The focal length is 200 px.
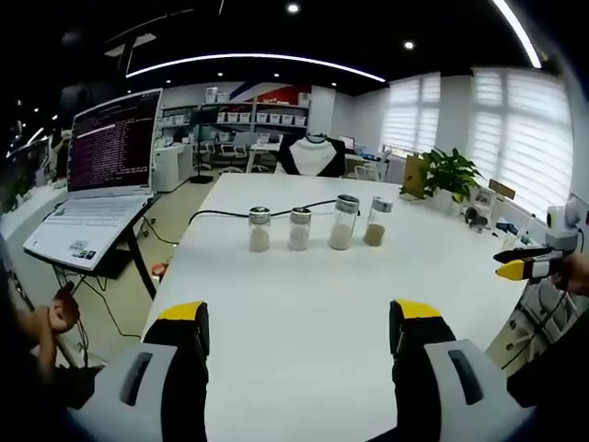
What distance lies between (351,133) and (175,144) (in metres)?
4.51

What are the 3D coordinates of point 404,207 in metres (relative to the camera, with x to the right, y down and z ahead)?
(0.496, -0.056, 0.837)

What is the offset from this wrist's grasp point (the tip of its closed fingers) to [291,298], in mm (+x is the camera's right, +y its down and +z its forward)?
(-14, 80, 176)

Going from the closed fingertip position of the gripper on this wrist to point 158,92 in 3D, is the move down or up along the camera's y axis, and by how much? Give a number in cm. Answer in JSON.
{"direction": "up", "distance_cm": 33.0}

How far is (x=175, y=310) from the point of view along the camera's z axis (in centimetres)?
8.2

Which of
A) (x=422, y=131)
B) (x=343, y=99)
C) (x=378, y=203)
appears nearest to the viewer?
(x=378, y=203)

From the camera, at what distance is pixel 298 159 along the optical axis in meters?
1.27

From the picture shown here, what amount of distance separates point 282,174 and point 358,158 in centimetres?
223.8

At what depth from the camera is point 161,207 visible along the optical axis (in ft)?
7.12

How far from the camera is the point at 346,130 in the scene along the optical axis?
4.97 metres

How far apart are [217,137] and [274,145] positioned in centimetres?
203.1

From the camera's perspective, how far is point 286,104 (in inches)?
170.02

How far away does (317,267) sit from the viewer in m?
0.39

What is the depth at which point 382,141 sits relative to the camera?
12.565ft

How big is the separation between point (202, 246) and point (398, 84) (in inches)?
177.65

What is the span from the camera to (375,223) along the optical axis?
18.35 inches

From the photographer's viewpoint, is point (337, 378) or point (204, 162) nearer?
point (337, 378)

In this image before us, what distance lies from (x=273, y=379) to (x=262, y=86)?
549.6 centimetres

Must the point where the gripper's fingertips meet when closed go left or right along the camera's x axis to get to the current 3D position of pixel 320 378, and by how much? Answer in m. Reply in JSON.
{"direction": "right", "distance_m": 0.026}

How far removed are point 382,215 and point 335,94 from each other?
5409 millimetres

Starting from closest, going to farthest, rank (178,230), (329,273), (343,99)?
(329,273), (178,230), (343,99)

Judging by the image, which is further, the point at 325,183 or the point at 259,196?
the point at 325,183

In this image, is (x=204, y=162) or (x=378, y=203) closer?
(x=378, y=203)

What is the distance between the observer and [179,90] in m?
3.57

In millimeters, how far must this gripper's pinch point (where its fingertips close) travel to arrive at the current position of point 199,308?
65

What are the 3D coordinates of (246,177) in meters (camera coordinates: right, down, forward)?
(-0.300, -0.230, 1.011)

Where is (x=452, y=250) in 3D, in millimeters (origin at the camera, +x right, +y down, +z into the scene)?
(503, 102, 496)
